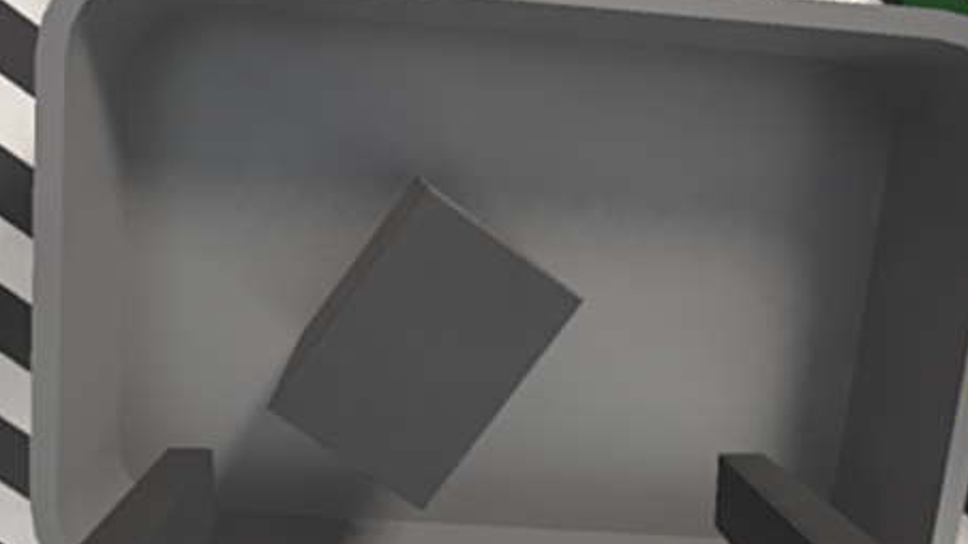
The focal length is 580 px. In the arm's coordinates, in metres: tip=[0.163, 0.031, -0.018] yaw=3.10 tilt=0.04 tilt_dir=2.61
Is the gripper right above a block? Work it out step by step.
Block: pixel (420, 345)
Spot straight below the gripper: (449, 421)
Gap right in the picture ~ -0.006 m
Gap up in the picture ~ 0.017 m
Picture right, in the arm's axes = (cos(yaw), sin(yaw)) = (cos(3.10), sin(3.10)) = (-0.999, 0.042)
Picture up, in the arm's axes = (-sin(yaw), cos(yaw)) = (-0.042, -0.999)
Move = gap right * picture right + gap up * picture up = -0.006 * (-0.999, 0.042) + 0.017 * (-0.042, -0.999) = (0.005, -0.017) m
Target = tip + move = (0.163, 0.031) + (0.005, -0.017) = (0.168, 0.014) m
Distance to move = sqrt(0.005**2 + (-0.017)**2) = 0.018 m
Lined up (within 0.02 m)? 0.018 < 0.02, so yes
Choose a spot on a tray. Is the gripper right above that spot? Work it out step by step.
Tray: pixel (600, 140)
Spot straight below the gripper: (449, 421)
Gap right in the picture ~ 0.048 m
Gap up in the picture ~ 0.061 m
Picture right, in the arm's axes = (cos(yaw), sin(yaw)) = (cos(3.10), sin(3.10)) = (-0.999, 0.042)
Picture up, in the arm's axes = (-sin(yaw), cos(yaw)) = (-0.042, -0.999)
Move = gap right * picture right + gap up * picture up = 0.048 * (-0.999, 0.042) + 0.061 * (-0.042, -0.999) = (-0.051, -0.059) m
Target = tip + move = (0.163, 0.031) + (-0.051, -0.059) = (0.112, -0.028) m
Distance to move = sqrt((-0.051)**2 + (-0.059)**2) = 0.078 m
Lined up (within 0.02 m)? 0.078 >= 0.02, so no
